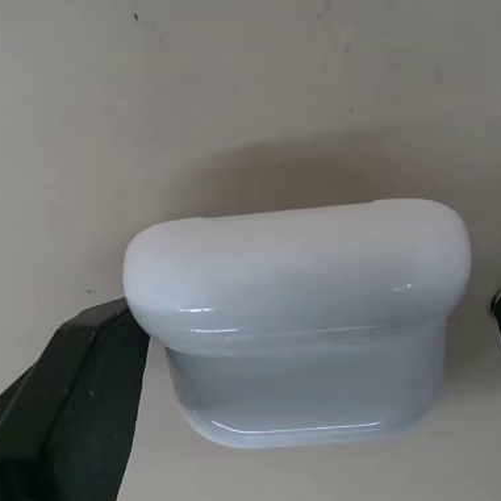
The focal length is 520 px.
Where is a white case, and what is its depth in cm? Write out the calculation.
Pixel: (300, 328)
Endpoints: (158, 340), (451, 312)
Size in pixels = √((451 − 158)² + (340 − 312)²) = 294 px
True size ≈ 4.5 cm
Distance = focal length × true size ÷ size in pixels = 520 × 4.5 ÷ 294 = 8.0 cm
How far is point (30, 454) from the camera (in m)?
0.058
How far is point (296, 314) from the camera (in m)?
0.076
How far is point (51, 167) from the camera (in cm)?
9.1
